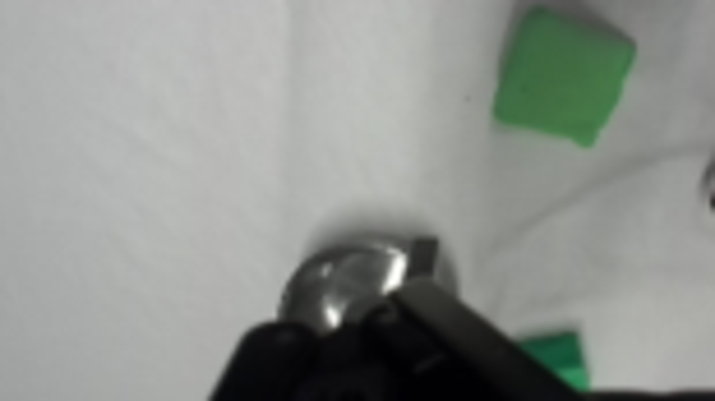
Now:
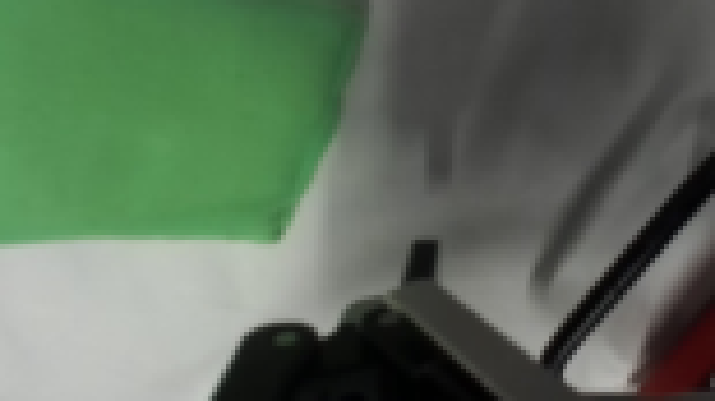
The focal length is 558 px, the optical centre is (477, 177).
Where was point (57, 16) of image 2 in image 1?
[562, 47]
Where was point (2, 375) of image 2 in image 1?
[456, 216]
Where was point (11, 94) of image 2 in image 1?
[546, 72]
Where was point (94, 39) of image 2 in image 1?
[568, 55]
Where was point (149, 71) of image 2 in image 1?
[577, 67]
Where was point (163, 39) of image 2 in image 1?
[583, 56]
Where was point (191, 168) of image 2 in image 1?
[578, 105]
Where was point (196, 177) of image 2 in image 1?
[578, 109]
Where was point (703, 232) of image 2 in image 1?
out of view
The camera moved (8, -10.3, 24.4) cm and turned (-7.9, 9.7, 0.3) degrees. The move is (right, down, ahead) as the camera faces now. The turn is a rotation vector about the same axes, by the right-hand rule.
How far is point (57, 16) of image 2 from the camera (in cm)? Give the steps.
Match in image 1: (562, 47)
Lens distortion: small
Corrected for the turn = (562, 47) rotated by (7.9, -9.7, -0.3) degrees = (467, -36)
Parallax in x = 467 - 57 = 410 px
Pixels from centre = 467 - 477 = -10 px
Depth = (focal length · move right - pixels from centre · move ahead) / parallax = (558 · 8 - (-10) · 24.4) / 410 = (4464 - (-244)) / 410 = 4708 / 410 = 11.5 cm
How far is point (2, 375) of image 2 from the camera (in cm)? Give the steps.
Match in image 1: (456, 216)
Lens distortion: small
Corrected for the turn = (456, 216) rotated by (7.9, -9.7, -0.3) degrees = (360, 139)
Parallax in x = 360 - 2 = 358 px
Pixels from centre = 360 - 477 = -117 px
Depth = (focal length · move right - pixels from centre · move ahead) / parallax = (558 · 8 - (-117) · 24.4) / 358 = (4464 - (-2854.8)) / 358 = 7318.8 / 358 = 20.4 cm
